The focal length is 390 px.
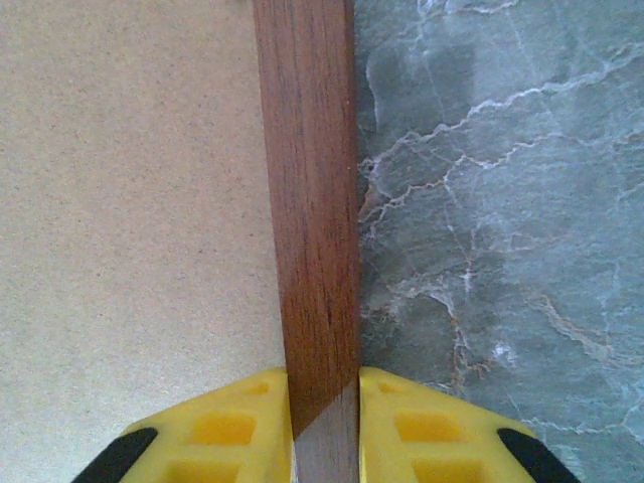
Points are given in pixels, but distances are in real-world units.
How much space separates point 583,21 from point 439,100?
2.7 cm

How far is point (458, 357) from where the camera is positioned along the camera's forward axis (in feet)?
0.31

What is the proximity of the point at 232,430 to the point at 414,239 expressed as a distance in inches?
2.08

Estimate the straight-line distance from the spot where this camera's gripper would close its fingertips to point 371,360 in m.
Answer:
0.01

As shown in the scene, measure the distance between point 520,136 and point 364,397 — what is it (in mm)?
59

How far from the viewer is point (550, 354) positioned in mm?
90

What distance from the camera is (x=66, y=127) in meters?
0.09

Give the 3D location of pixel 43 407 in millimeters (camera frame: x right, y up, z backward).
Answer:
(-90, -54, -124)

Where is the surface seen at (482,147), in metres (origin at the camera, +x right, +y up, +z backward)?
(0.031, 0.018, -0.079)

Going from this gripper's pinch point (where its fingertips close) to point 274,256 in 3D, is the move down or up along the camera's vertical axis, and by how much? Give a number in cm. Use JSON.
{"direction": "up", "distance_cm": 3.1}

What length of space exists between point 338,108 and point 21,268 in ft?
0.33

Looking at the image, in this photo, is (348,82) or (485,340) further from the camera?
(485,340)

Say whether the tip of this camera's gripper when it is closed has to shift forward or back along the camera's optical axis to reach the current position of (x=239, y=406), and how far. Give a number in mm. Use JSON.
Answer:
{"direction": "back", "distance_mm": 22}

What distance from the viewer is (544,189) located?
0.260 feet

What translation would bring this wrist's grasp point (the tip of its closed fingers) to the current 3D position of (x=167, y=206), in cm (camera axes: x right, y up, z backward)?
(-3.9, 4.3, -0.1)

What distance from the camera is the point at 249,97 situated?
83 millimetres

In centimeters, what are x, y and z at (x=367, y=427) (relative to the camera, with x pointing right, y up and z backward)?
(0.7, -3.2, -6.6)

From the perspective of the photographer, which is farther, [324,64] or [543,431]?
[543,431]

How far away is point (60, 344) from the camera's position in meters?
0.11

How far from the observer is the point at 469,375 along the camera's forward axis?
95 mm

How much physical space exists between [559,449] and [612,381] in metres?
0.02

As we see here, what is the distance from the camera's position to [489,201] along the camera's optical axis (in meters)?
0.08

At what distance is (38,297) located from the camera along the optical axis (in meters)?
0.11

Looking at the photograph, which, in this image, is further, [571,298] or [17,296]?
[17,296]
